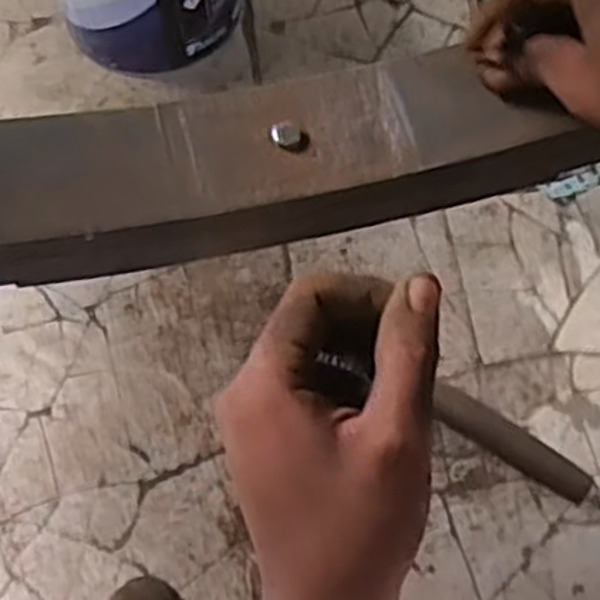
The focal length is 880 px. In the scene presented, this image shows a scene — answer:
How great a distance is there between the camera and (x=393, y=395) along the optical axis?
30.2 centimetres

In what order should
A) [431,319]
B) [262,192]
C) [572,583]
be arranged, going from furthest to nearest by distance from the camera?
[572,583]
[262,192]
[431,319]

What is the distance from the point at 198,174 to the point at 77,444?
0.273m

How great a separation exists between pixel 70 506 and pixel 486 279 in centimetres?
31.6

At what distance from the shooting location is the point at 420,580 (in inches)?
21.28

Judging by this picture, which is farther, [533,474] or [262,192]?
[533,474]

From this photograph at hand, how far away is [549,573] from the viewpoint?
54.0 cm

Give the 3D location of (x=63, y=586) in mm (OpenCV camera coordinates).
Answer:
(-142, 171, 544)

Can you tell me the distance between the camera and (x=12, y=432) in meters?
0.581

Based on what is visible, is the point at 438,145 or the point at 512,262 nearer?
the point at 438,145

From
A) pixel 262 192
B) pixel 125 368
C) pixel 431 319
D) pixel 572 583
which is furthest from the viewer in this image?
pixel 125 368

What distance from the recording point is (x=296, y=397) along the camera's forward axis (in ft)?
1.014

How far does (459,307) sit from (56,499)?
0.294m

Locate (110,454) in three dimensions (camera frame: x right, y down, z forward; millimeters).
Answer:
(-122, 98, 576)

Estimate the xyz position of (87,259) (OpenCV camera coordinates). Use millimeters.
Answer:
(-86, -16, 357)

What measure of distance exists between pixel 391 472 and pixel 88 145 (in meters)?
0.185

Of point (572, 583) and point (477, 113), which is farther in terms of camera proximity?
point (572, 583)

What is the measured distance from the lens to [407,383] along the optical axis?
30.3 centimetres

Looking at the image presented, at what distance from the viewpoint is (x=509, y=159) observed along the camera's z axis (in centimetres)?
38.2

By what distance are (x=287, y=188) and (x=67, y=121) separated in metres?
0.097

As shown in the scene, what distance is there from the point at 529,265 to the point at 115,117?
0.354 meters

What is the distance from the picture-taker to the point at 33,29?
695 mm

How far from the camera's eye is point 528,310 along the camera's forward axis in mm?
613
